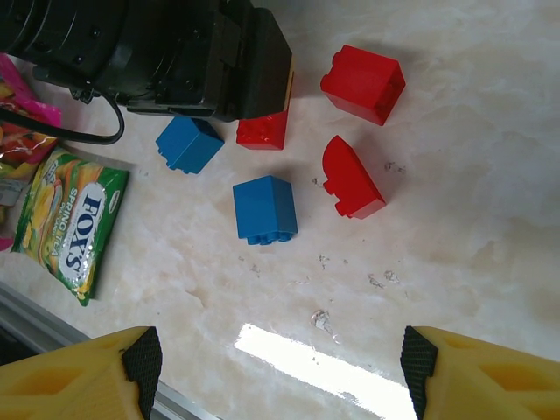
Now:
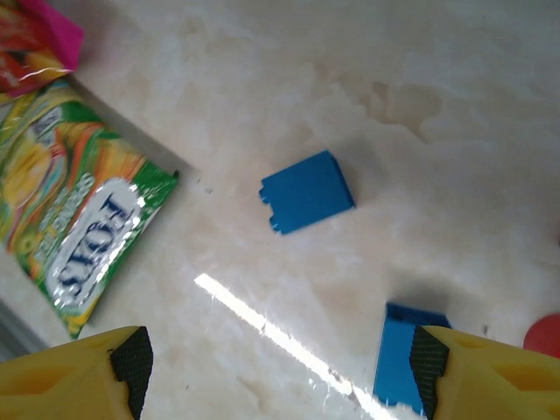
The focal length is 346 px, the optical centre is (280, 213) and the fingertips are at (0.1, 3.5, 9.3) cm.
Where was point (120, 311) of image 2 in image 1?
[112, 279]
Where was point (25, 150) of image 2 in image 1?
[41, 192]
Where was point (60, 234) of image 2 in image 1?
[64, 232]
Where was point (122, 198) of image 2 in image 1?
[93, 194]
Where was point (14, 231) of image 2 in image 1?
[40, 244]
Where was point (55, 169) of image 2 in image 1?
[56, 194]
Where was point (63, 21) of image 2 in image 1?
[49, 107]
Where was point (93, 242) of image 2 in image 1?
[82, 228]
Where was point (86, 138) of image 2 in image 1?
[71, 169]
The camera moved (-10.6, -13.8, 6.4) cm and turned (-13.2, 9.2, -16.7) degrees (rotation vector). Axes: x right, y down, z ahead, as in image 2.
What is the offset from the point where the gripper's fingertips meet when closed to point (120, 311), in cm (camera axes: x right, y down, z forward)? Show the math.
Match in image 1: (112, 279)
Lens distortion: small
With the camera's turn undone = (112, 279) rotated by (13.2, -9.2, 16.7) degrees = (36, 137)
Disparity in y = 137 - 311 = -174 px
Pixels from centre = 137 - 213 = -76 px
Depth = (focal length * move down - pixels from centre * move ahead) / disparity = (346 * (-13.8) - (-76) * 6.4) / (-174) = (-4774.8 - (-486.4)) / (-174) = -4288.4 / (-174) = 24.6 cm
Right of the camera ~ -11.5 cm
Down from the camera ~ 7.1 cm
From the fingertips = (right, down, depth) - fingertips = (-11.5, 7.1, 24.6) - (0.1, 3.5, 9.3) = (-11.6, 3.6, 15.3) cm
Between the fingers? no
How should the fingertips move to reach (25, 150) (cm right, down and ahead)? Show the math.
Match in image 1: (41, 192)
Lens distortion: small
With the camera's turn undone = (41, 192) rotated by (13.2, -9.2, 16.7) degrees = (-40, 7)
Disparity in y = 7 - 150 = -143 px
Pixels from centre = 7 - 213 = -206 px
Depth = (focal length * move down - pixels from centre * move ahead) / disparity = (346 * (-13.8) - (-206) * 6.4) / (-143) = (-4774.8 - (-1318.4)) / (-143) = -3456.4 / (-143) = 24.2 cm
Right of the camera ~ -18.1 cm
Down from the camera ~ -4.5 cm
From the fingertips = (right, down, depth) - fingertips = (-18.1, -4.5, 24.2) - (0.1, 3.5, 9.3) = (-18.2, -8.0, 14.9) cm
Between the fingers? no
